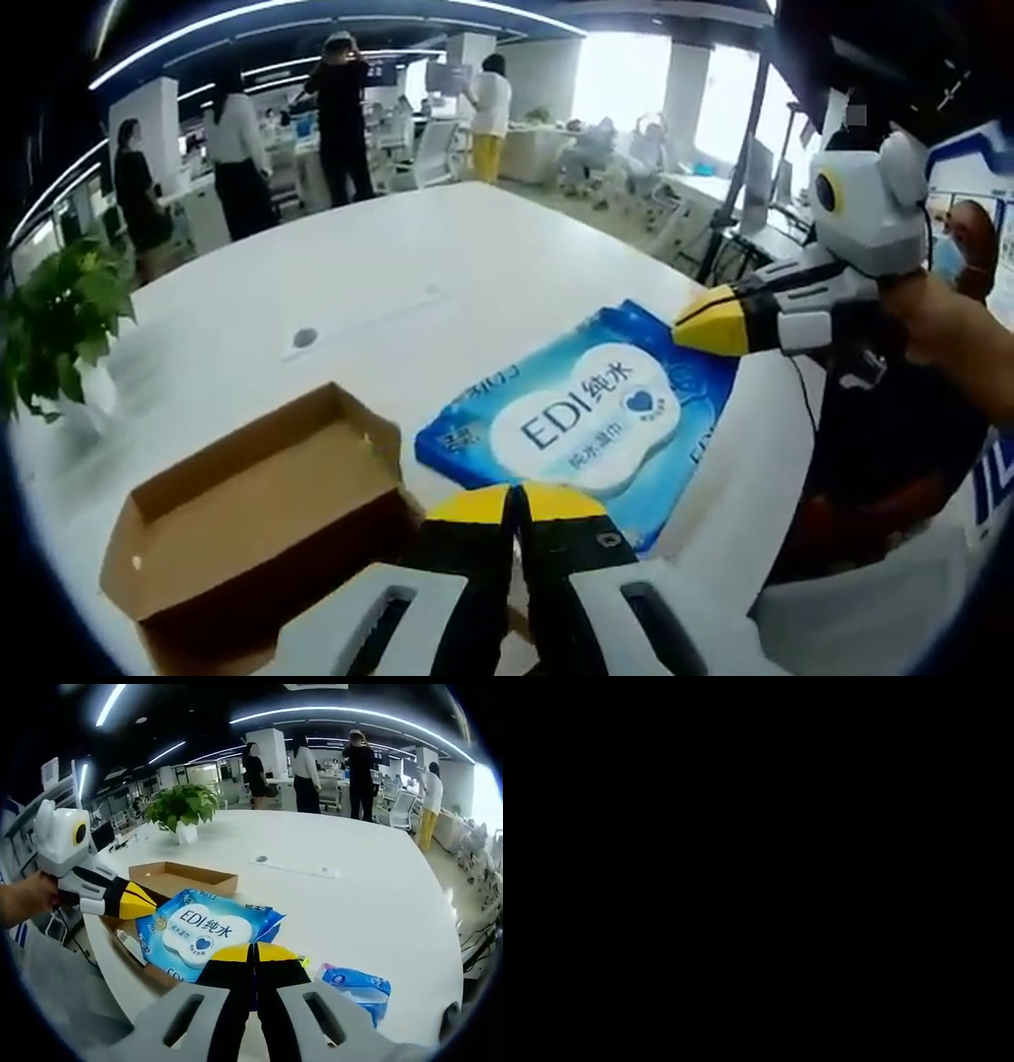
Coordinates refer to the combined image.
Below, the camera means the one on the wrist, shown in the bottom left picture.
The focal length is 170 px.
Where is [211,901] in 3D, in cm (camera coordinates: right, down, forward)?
(-4.9, 3.7, 19.1)

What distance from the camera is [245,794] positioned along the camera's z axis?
3.424 m

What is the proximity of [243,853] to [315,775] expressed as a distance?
164.7 centimetres

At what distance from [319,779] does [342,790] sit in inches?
18.00

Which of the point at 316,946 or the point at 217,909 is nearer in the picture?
the point at 217,909

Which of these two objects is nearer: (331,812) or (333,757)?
(331,812)

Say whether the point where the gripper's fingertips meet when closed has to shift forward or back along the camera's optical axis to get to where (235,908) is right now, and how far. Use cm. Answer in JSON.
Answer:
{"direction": "forward", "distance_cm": 4.9}

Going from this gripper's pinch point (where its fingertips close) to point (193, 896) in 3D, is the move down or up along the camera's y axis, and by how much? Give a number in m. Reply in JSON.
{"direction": "up", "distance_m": 0.021}

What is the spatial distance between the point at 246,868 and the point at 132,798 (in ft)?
21.987

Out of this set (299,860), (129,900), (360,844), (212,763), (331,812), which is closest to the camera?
(129,900)

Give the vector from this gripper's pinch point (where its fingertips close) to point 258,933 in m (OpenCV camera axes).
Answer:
(-0.006, 0.002, 0.014)

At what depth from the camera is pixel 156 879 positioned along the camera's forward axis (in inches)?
17.24

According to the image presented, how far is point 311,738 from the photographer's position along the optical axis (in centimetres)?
436.2

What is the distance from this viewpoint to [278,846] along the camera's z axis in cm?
62.7

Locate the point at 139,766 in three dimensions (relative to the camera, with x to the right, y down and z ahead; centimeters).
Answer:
(-428.2, -395.7, 427.4)

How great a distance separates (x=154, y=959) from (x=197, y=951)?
0.055 m

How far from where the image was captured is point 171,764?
4.889 meters

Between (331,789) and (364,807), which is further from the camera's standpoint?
(331,789)

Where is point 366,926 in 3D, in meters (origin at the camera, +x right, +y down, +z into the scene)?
(0.249, 0.123, 0.282)

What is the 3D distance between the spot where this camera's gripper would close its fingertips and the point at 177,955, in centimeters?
8.8

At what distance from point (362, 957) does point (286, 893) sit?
0.795 feet

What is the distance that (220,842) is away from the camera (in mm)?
738

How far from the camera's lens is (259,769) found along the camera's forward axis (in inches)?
94.53

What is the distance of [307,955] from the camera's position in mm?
266

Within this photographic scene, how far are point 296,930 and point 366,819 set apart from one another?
2.669 metres

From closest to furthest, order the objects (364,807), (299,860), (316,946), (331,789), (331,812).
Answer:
(316,946) → (299,860) → (364,807) → (331,789) → (331,812)

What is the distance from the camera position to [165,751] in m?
4.062
